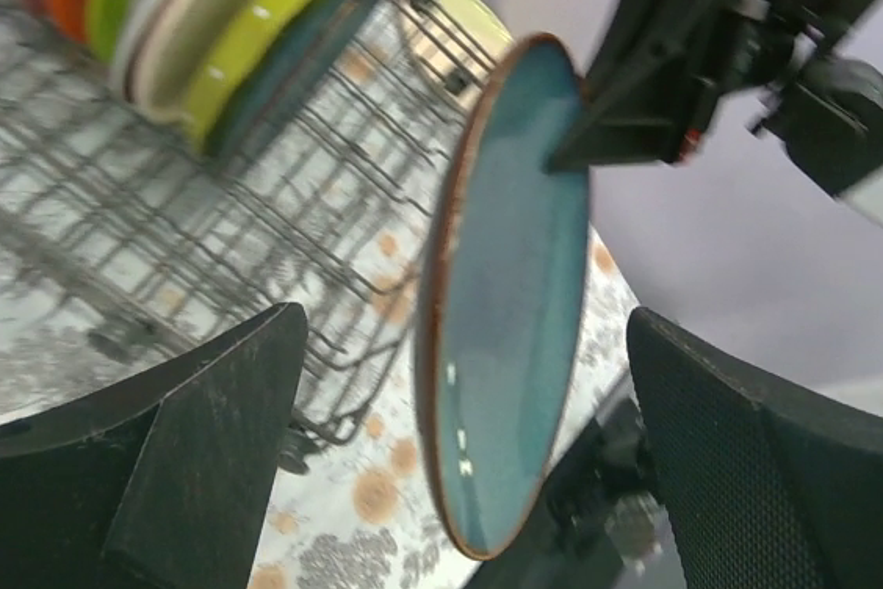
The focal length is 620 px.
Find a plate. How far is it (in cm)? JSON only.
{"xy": [511, 314], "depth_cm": 28.9}
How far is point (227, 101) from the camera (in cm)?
39.3
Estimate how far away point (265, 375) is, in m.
0.122
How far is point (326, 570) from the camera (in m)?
0.445
